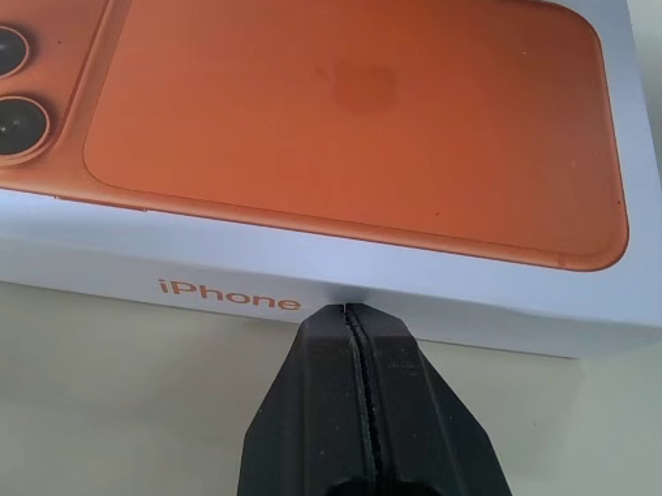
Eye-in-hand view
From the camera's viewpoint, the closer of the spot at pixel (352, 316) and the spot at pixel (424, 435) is the spot at pixel (424, 435).
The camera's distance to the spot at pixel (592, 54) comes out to 12.0 centimetres.
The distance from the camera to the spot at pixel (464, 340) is 10.9 centimetres.
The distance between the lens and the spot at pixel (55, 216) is 8.4 centimetres.
